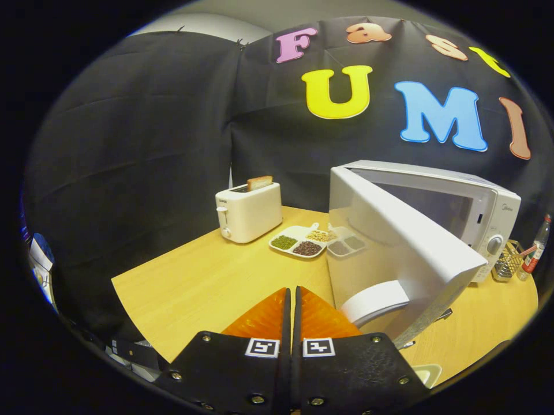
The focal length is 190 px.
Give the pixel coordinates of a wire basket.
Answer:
(507, 260)

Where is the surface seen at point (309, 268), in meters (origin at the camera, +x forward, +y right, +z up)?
(0.403, 0.070, -0.158)

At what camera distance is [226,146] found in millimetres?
944

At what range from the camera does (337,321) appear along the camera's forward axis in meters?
0.09

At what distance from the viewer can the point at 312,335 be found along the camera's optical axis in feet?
0.25

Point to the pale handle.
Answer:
(376, 301)

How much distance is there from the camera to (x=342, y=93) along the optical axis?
1.970ft

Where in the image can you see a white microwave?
(491, 216)

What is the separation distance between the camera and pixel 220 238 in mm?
591

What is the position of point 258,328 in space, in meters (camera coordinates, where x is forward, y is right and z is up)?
(0.084, -0.012, -0.076)

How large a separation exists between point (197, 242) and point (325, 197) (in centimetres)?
53.5

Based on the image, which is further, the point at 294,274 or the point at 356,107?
the point at 356,107

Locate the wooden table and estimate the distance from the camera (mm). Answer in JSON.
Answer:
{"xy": [200, 282], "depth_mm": 373}

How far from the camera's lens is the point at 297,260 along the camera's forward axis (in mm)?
441

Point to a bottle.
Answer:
[540, 245]

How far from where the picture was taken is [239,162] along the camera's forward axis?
977 millimetres

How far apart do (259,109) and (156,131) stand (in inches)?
20.06

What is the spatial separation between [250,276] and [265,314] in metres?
0.32

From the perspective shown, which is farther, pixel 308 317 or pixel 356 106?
pixel 356 106

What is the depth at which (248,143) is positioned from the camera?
91.5cm

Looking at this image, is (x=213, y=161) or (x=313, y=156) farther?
(x=213, y=161)

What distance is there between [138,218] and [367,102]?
1074mm

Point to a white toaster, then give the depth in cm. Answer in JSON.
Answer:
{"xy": [249, 211], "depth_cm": 52.0}
